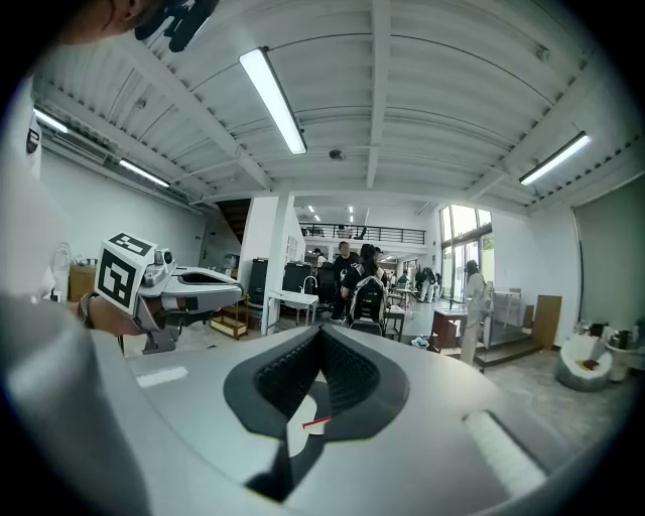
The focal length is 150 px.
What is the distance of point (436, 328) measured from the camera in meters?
1.955

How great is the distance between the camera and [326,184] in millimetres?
2621

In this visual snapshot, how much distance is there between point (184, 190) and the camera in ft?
10.341

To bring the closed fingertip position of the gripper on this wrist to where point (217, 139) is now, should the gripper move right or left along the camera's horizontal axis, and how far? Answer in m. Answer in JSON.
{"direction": "left", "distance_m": 1.386}

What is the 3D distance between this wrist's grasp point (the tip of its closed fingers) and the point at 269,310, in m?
2.625

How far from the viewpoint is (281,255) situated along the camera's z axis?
2.701 m

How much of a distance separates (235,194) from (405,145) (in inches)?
131.49

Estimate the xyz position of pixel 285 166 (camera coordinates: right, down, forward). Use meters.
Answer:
(-0.633, -1.506, 2.411)

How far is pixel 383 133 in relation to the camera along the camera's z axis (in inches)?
58.93

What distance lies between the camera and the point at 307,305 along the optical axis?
223.0 cm

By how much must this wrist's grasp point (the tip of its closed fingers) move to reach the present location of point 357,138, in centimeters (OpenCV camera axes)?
(45.2, -151.7, 154.8)

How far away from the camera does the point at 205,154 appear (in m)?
1.982

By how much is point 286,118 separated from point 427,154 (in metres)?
1.850

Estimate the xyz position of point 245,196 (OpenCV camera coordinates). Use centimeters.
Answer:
(-172.9, -129.6, 311.7)

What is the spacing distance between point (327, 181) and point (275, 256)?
1.629 metres

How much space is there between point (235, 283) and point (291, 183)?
2.942 metres

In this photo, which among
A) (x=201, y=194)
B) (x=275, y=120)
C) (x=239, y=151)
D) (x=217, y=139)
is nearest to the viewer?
(x=275, y=120)

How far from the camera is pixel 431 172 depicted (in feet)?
6.503

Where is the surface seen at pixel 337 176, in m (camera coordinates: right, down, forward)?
(0.267, -1.381, 2.578)

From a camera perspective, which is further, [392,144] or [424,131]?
[392,144]

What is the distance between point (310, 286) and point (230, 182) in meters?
2.898

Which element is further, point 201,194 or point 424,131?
point 201,194

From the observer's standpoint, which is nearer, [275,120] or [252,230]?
[275,120]

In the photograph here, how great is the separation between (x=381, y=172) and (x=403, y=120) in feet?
3.431

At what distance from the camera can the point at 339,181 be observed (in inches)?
101.51

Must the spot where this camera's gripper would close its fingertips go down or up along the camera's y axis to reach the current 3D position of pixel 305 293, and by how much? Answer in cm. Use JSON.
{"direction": "down", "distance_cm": 68.1}

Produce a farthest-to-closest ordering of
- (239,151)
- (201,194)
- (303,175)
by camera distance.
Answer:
(201,194) > (303,175) > (239,151)
